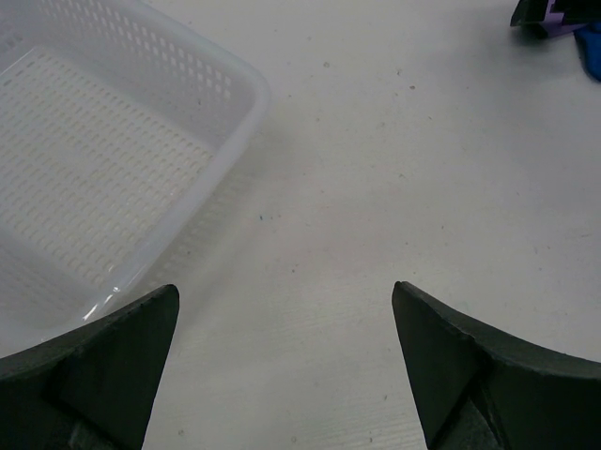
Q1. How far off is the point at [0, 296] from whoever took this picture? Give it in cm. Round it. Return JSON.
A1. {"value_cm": 32}

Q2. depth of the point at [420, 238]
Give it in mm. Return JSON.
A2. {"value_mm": 374}

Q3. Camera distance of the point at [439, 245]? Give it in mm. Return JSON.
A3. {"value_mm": 373}

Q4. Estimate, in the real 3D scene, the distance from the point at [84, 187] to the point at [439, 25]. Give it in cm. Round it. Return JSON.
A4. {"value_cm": 47}

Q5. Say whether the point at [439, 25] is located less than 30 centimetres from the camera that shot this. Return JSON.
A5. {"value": false}

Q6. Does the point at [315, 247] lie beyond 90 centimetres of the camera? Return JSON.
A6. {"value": false}

